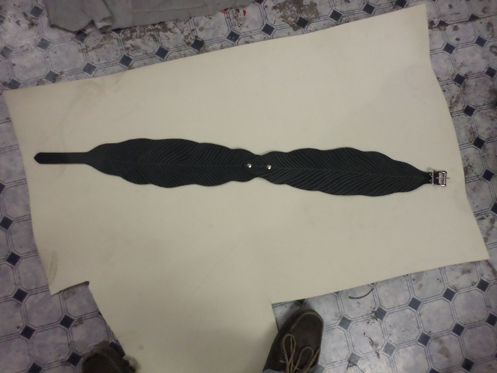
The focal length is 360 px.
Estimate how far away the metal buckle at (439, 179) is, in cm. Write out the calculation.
Edges: (430, 178), (447, 178)
Physical size ~ 4.6 cm
Size in the image = 447 - 430 = 17 px
Distance = focal length * physical size / size in the image = 360 * 4.6 / 17 = 97.4 cm
